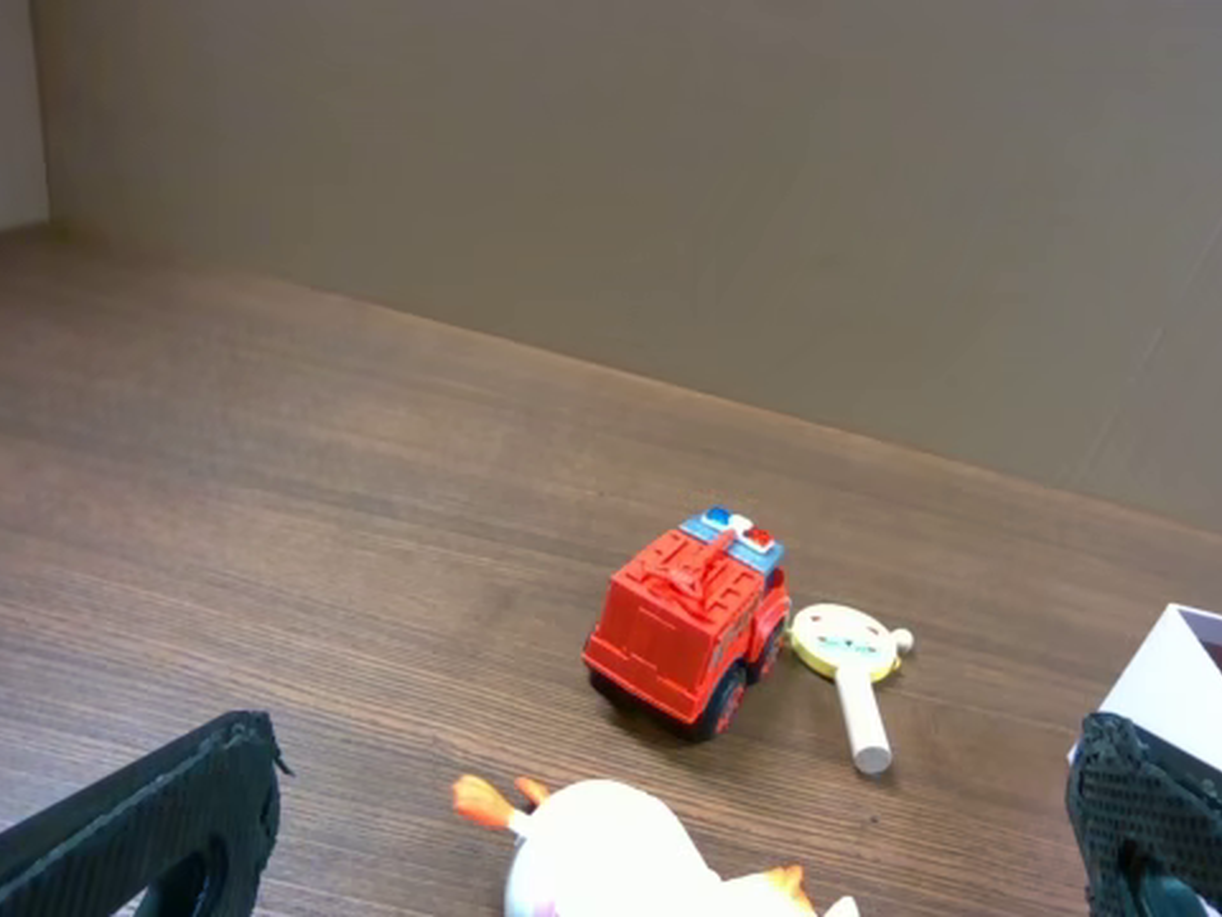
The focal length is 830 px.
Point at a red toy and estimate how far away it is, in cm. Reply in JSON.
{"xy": [686, 638], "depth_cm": 29.7}
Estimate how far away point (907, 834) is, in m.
0.31
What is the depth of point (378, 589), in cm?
36.3
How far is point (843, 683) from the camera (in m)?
0.36
